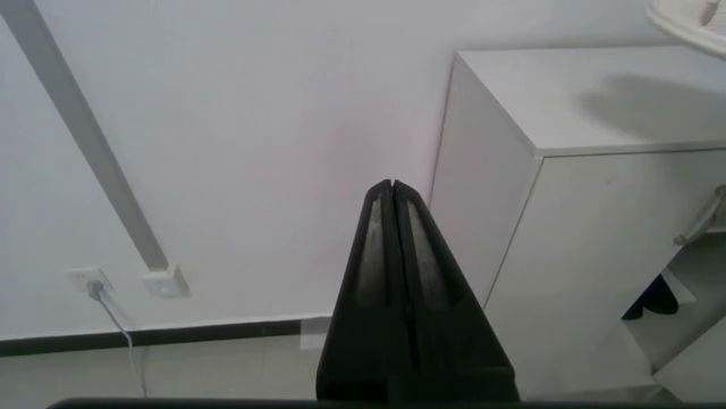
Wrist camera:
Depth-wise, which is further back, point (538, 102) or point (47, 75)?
point (47, 75)

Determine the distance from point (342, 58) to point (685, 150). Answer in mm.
396 millimetres

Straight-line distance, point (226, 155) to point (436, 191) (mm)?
353 millimetres

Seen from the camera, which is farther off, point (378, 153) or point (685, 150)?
point (378, 153)

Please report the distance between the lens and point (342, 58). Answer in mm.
510 millimetres

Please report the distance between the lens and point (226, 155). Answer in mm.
590 millimetres

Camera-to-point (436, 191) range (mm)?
651 millimetres

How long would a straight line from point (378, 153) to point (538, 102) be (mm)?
281 millimetres

